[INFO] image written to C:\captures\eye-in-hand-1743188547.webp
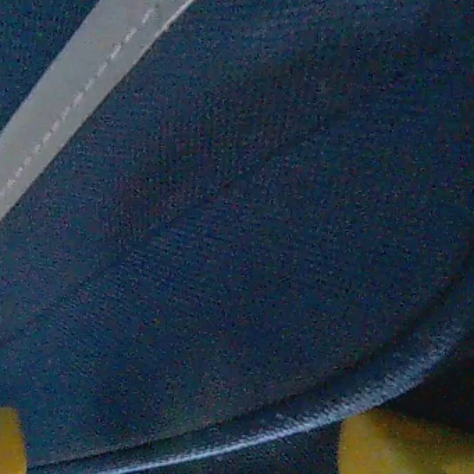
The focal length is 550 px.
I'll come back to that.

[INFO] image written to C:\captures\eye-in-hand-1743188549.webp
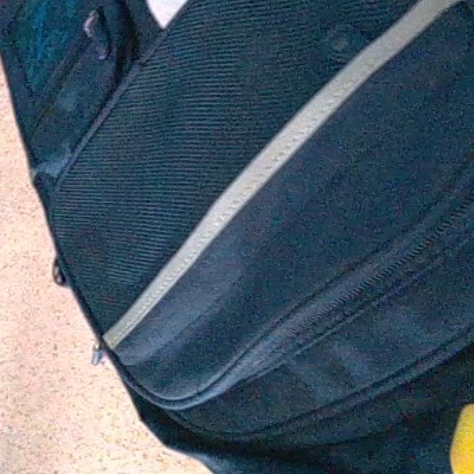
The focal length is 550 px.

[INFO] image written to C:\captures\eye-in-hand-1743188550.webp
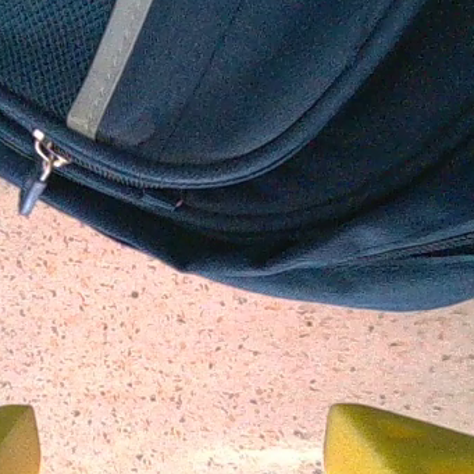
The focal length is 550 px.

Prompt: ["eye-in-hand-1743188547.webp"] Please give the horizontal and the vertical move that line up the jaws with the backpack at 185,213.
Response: 0.1 cm to the right, then 3.4 cm up

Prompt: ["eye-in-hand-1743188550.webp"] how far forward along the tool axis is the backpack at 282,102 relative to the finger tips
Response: about 6.0 cm

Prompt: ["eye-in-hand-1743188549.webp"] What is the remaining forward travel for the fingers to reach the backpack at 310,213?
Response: about 12.8 cm

